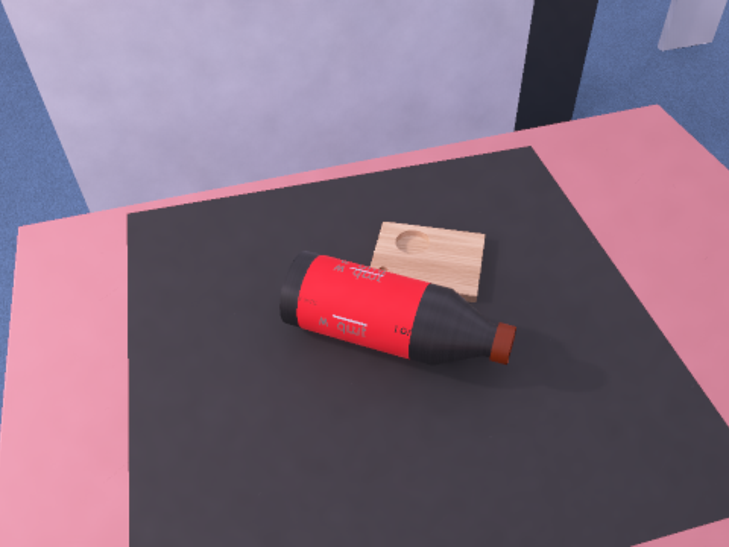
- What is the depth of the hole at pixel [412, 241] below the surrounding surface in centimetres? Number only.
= 0.7
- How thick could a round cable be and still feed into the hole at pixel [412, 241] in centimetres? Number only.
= 3.2
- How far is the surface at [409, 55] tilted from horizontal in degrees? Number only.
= 90
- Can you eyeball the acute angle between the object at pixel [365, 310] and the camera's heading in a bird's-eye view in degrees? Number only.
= 67
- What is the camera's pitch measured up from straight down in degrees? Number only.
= 44
